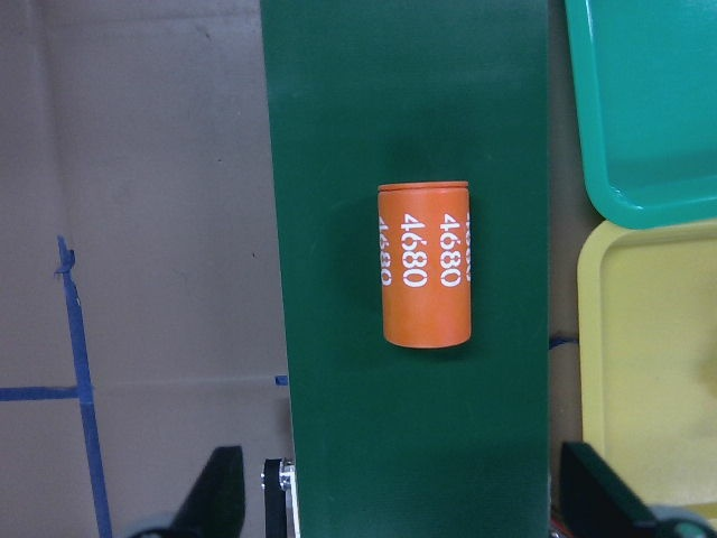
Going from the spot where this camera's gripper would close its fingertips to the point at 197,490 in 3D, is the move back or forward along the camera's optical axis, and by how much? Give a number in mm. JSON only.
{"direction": "back", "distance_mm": 40}

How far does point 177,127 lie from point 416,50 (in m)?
0.171

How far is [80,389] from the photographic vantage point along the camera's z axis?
0.371 metres

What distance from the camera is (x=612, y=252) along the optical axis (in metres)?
0.354

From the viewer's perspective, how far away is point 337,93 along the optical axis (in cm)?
27.1

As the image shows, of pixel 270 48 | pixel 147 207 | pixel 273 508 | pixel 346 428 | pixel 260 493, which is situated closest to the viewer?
pixel 270 48

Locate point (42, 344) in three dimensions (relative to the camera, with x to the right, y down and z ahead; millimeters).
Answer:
(-230, 56, 367)

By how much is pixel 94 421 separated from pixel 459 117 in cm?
32.8

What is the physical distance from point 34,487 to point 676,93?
53.2 centimetres

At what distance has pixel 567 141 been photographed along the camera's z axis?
0.344 m

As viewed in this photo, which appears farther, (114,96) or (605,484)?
(114,96)

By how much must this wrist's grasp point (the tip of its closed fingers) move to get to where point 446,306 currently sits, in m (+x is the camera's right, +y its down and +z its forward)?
(0.030, -0.040, 0.097)

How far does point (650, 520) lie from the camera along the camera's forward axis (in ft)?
0.362

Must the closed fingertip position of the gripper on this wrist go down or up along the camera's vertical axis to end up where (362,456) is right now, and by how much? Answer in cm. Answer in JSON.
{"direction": "down", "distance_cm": 5.1}

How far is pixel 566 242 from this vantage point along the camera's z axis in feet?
1.163

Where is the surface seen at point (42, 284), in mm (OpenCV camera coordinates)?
(-226, 13, 361)

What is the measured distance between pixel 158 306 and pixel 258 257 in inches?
3.11

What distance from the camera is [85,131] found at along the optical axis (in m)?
0.346

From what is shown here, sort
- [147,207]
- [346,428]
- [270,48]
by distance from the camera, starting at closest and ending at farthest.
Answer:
[270,48] → [346,428] → [147,207]

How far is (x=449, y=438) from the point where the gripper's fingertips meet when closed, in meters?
0.150

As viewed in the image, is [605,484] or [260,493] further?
[260,493]

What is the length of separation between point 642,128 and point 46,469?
485mm

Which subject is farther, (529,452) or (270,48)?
(529,452)

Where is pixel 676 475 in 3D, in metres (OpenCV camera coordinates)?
(0.228, 0.154, 0.378)

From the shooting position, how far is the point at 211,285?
0.360 metres

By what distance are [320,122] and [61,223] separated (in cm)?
20.8

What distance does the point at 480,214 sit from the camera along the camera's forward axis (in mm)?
281
